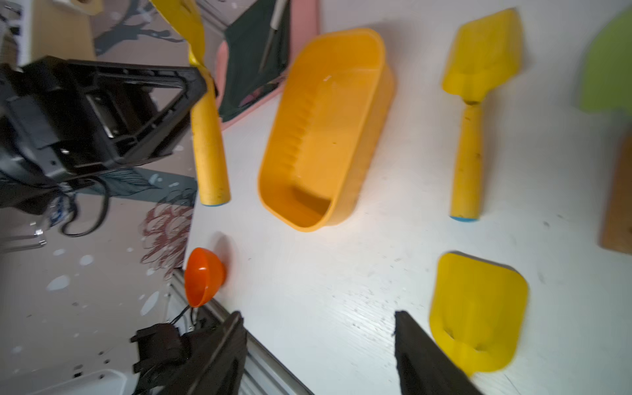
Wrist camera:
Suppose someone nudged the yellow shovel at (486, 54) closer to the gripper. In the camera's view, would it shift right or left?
left
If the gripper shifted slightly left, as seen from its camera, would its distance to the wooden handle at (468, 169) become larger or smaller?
larger
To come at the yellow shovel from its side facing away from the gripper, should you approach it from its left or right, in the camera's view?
right
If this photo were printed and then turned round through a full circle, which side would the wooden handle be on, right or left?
right
